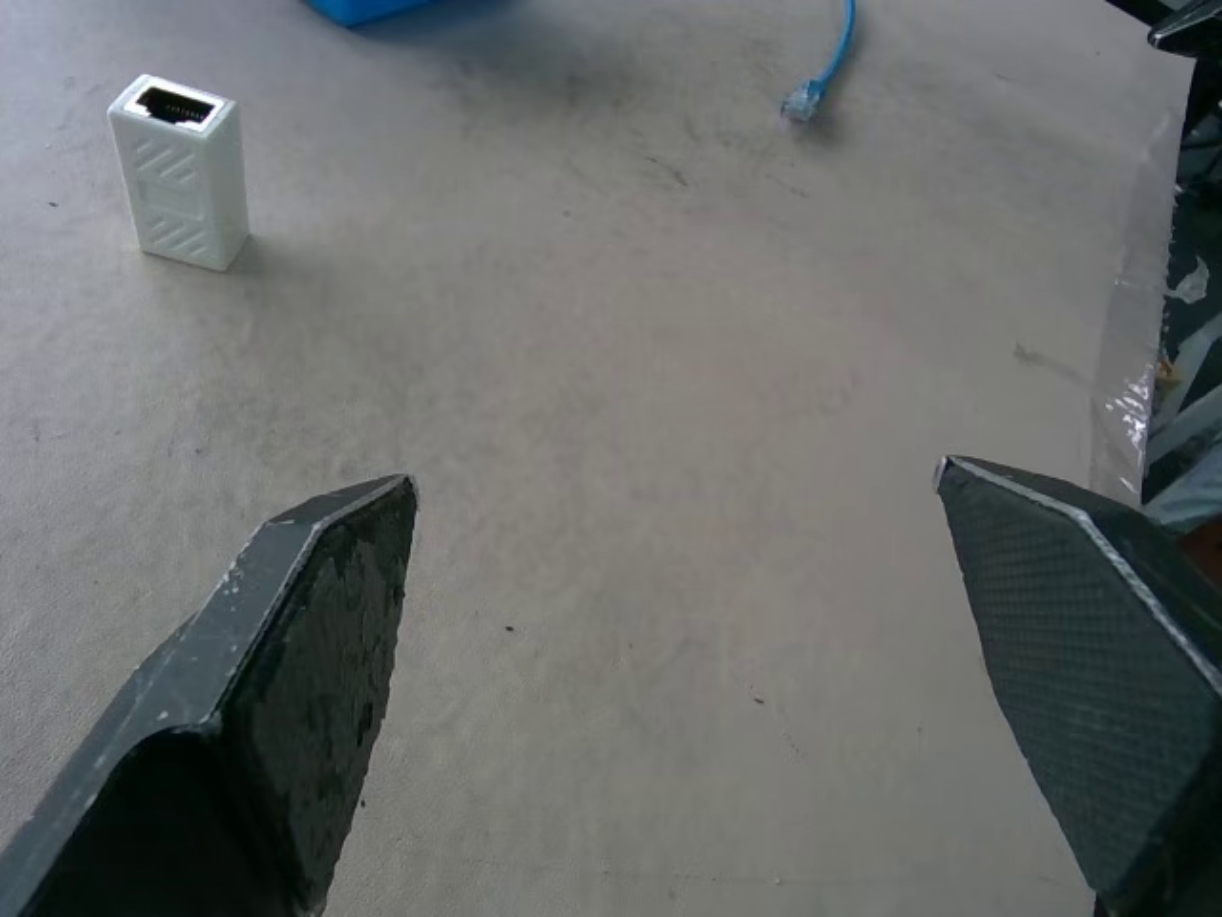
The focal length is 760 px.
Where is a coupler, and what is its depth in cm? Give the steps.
Pixel: (184, 169)
Opposite edges: (171, 80), (184, 261)
Apparent size = sqrt((184 - 171)^2 + (261 - 80)^2) = 181 px
Physical size ≈ 4.2 cm
Distance from the camera = focal length * physical size / apparent size = 760 * 4.2 / 181 = 17.6 cm
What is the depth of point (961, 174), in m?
0.328
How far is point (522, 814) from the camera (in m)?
0.139
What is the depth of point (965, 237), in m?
0.300
